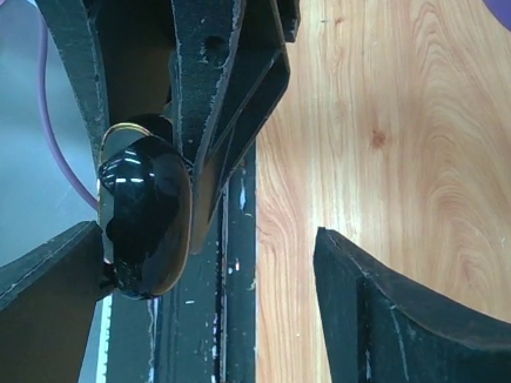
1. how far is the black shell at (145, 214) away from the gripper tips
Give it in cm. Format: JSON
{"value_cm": 2.0}
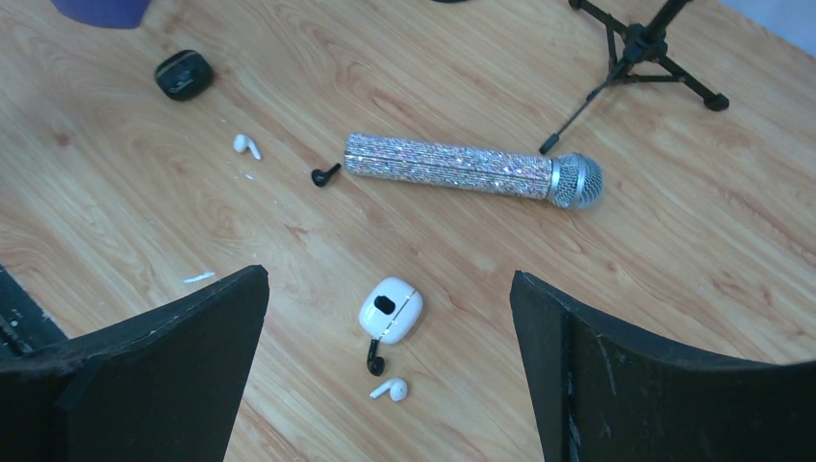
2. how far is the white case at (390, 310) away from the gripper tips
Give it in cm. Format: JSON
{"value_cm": 20.3}
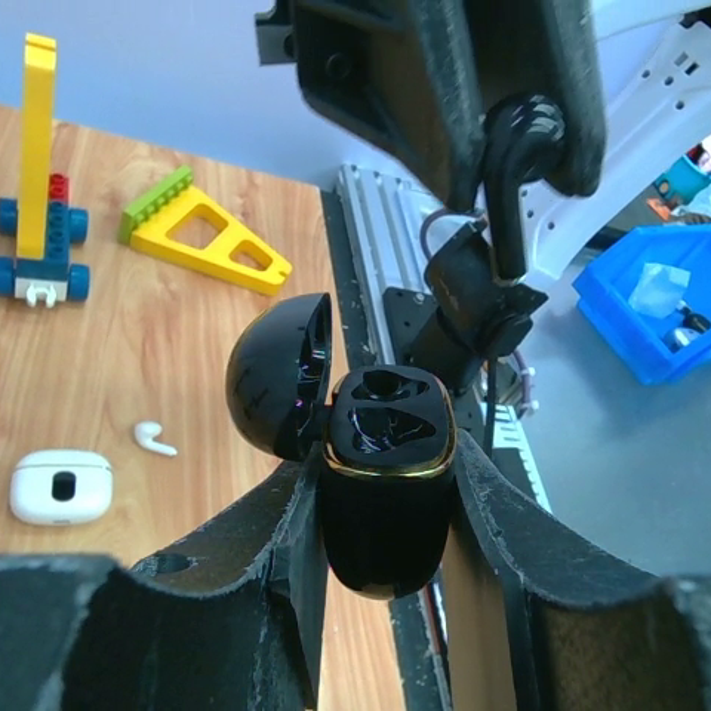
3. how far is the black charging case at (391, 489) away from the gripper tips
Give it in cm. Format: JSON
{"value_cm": 4.8}
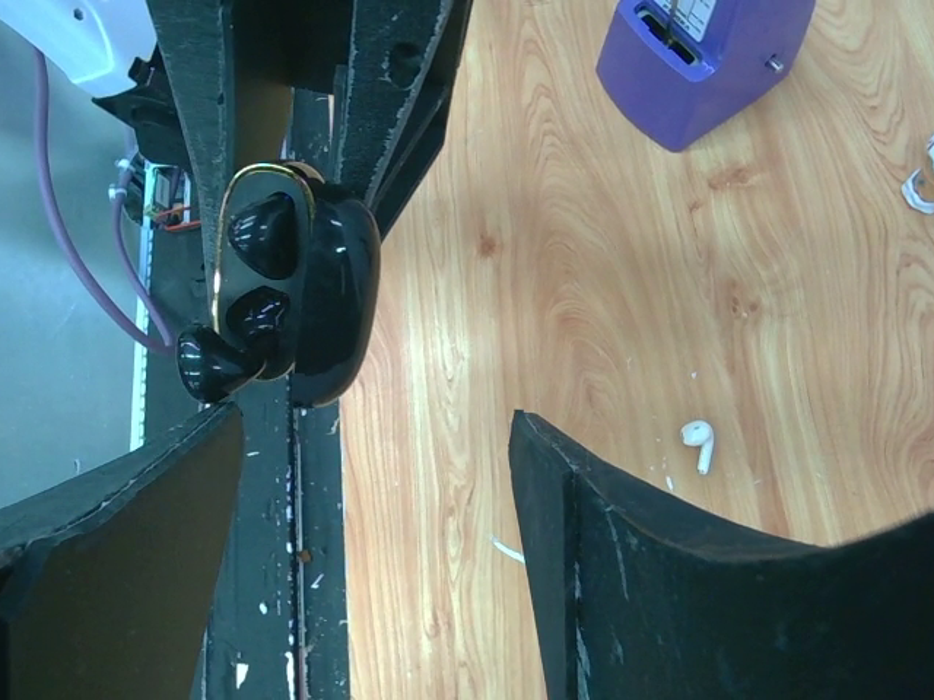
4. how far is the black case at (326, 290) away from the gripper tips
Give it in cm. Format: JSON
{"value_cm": 3.5}
